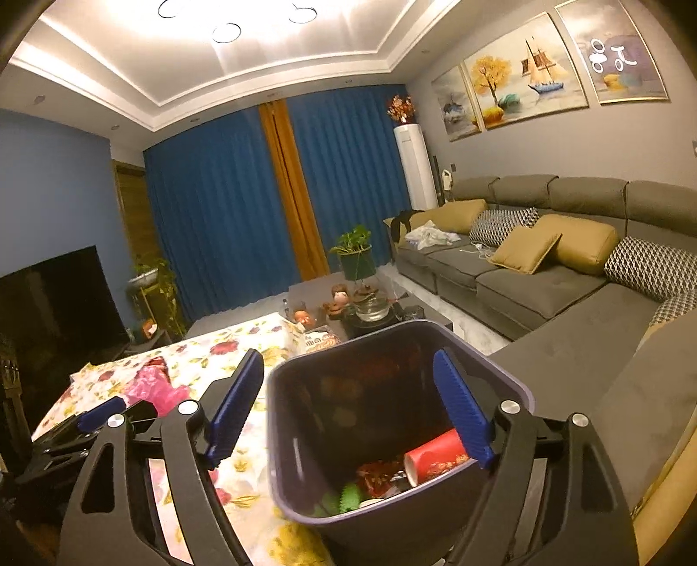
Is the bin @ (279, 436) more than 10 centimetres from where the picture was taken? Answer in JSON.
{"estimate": true}
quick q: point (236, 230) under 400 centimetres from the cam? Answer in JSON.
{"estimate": true}
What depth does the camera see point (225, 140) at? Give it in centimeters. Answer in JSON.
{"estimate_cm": 274}
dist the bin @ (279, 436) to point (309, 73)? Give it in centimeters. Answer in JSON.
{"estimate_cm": 335}
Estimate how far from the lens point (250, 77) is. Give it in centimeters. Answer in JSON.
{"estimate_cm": 220}
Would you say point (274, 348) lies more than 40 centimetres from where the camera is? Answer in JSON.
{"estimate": true}
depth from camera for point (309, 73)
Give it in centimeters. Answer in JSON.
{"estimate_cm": 237}
